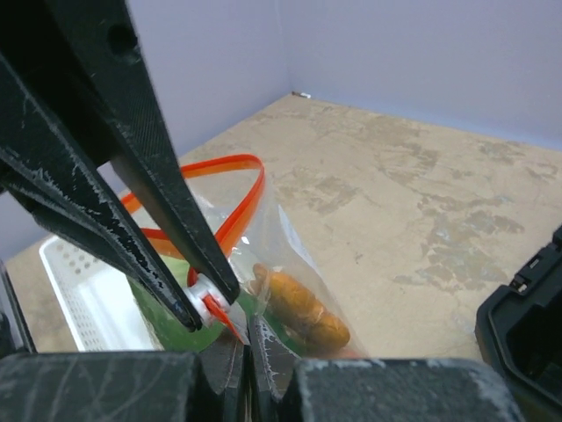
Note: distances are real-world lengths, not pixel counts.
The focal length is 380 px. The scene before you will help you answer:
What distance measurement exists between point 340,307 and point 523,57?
0.443 meters

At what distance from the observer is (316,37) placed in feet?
2.685

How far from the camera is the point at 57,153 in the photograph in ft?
0.295

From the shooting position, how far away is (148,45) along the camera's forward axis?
2.294ft

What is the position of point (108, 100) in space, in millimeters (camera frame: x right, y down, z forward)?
(-44, -28, 94)

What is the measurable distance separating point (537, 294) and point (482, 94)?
1.455 ft

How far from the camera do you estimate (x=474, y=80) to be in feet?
2.057

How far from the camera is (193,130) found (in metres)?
0.827

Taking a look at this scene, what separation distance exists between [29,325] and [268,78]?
2.314 feet

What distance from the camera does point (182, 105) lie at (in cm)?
78.9

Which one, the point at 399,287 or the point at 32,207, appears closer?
the point at 32,207

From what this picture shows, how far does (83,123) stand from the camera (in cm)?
10.9

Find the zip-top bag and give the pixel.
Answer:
(277, 241)

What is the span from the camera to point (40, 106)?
8.7 cm

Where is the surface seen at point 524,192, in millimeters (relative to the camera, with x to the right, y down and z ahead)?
(318, -23, 519)

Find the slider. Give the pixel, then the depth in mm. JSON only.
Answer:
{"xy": [205, 304], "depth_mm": 113}

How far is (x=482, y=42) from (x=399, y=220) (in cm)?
30.5

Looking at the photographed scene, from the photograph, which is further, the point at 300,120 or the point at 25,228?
the point at 300,120

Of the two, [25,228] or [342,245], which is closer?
[342,245]
